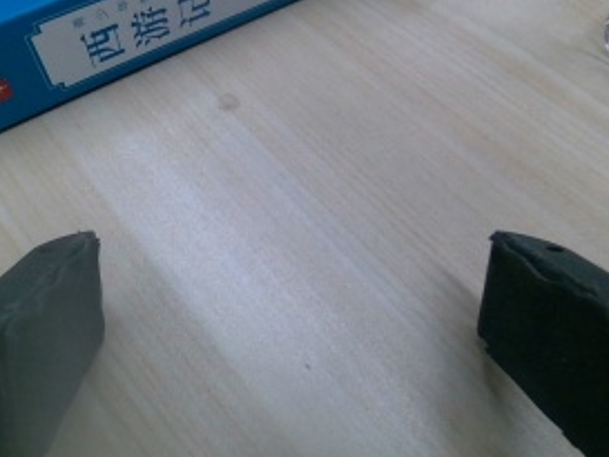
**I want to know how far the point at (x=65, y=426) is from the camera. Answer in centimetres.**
9.0 centimetres

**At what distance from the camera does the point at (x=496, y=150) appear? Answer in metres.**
0.133 metres

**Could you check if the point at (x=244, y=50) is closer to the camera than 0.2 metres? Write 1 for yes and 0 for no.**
1

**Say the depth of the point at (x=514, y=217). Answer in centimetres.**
12.4 centimetres

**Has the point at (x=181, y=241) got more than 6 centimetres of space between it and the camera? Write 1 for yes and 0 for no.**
1

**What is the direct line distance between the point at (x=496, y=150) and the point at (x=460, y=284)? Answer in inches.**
1.6 inches

